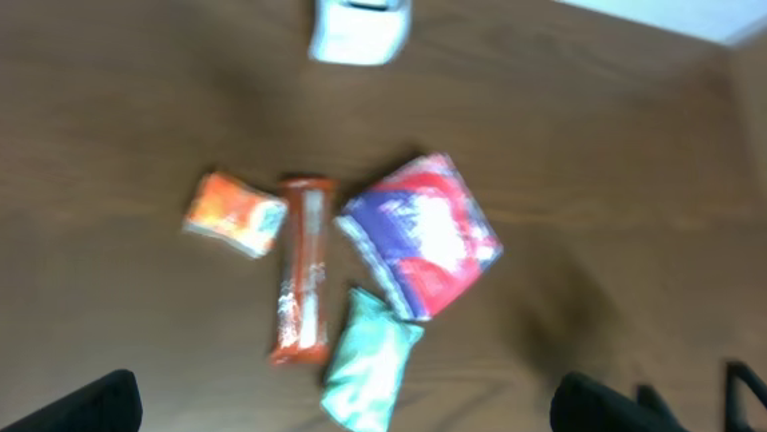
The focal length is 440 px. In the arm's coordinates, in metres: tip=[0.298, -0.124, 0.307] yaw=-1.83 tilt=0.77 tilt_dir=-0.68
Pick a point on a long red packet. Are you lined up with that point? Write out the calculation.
Long red packet: at (301, 343)
Spot straight below the gripper: (209, 355)
Gap right in the picture ~ 0.076 m
Gap up in the picture ~ 0.012 m
Picture right, in the arm's axes = (cos(yaw), sin(yaw)) = (cos(-1.83), sin(-1.83)) = (-0.256, -0.967)
Picture up, in the arm's axes = (-sin(yaw), cos(yaw)) = (0.967, -0.256)
Move = gap right * picture right + gap up * picture up = 0.076 * (-0.256, -0.967) + 0.012 * (0.967, -0.256) = (-0.008, -0.077) m
Goal = tip + move = (0.298, -0.124) + (-0.008, -0.077) = (0.290, -0.201) m
Length of the move = sqrt((-0.008)**2 + (-0.077)**2) = 0.077 m
Lined up (within 0.02 m)? 0.077 >= 0.02, so no
